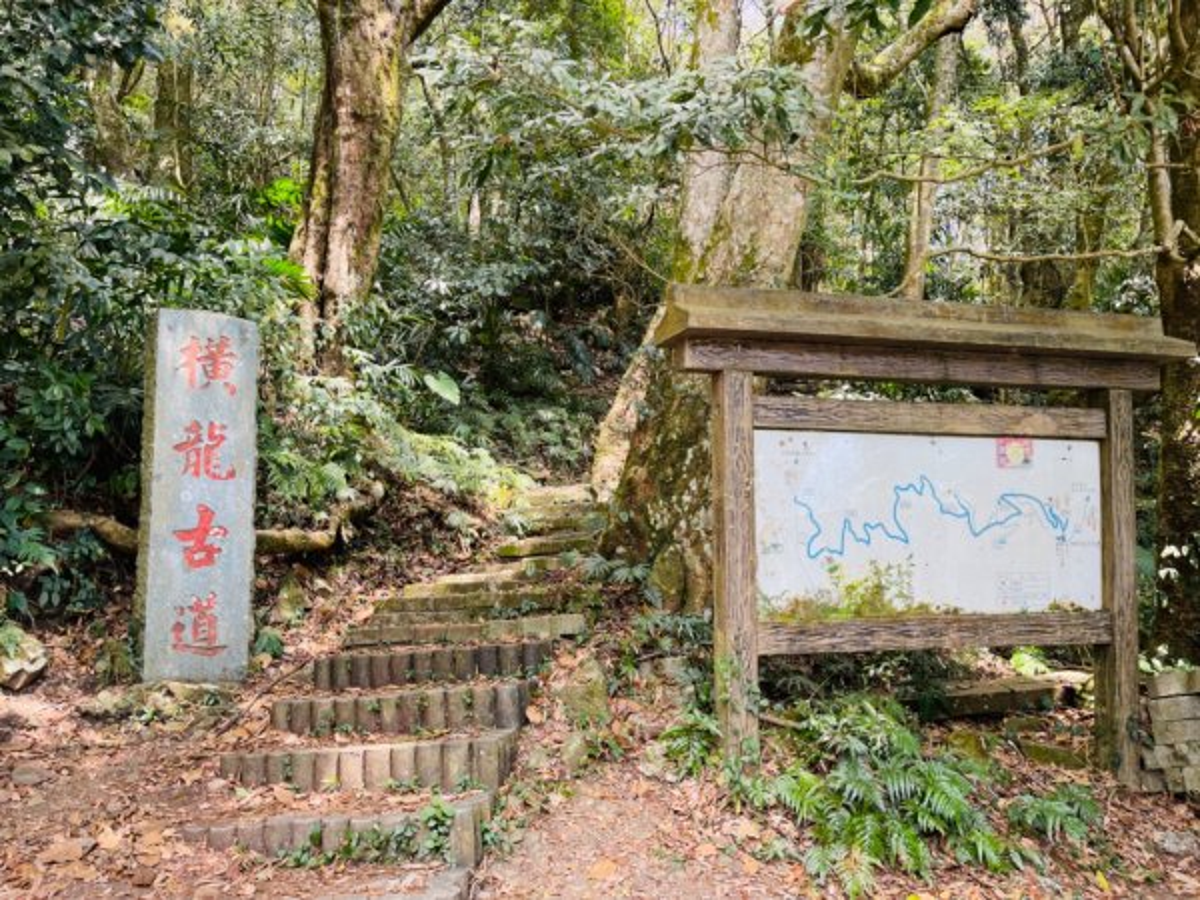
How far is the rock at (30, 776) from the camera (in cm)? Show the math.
Endpoints: (10, 775), (51, 775)
Physical size ≈ 20.9 cm
Apparent size = 51 - 10 = 41 px
Focal length ≈ 820 px
Depth = focal length · physical size / apparent size = 820 · 20.9 / 41 = 418.0 cm
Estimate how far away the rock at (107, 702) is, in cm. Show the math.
Endpoints: (76, 711), (132, 700)
Physical size ≈ 33.9 cm
Apparent size = √((132 - 76)² + (711 - 700)²) = 57 px
Depth = focal length · physical size / apparent size = 820 · 33.9 / 57 = 487.7 cm
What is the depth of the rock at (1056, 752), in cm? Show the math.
Endpoints: (1018, 747), (1086, 761)
Physical size ≈ 39.7 cm
Apparent size = √((1086 - 1018)² + (761 - 747)²) = 69 px
Depth = focal length · physical size / apparent size = 820 · 39.7 / 69 = 471.8 cm
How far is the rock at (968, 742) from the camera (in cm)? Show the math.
Endpoints: (947, 739), (988, 750)
Physical size ≈ 23.4 cm
Apparent size = √((988 - 947)² + (750 - 739)²) = 42 px
Depth = focal length · physical size / apparent size = 820 · 23.4 / 42 = 456.9 cm
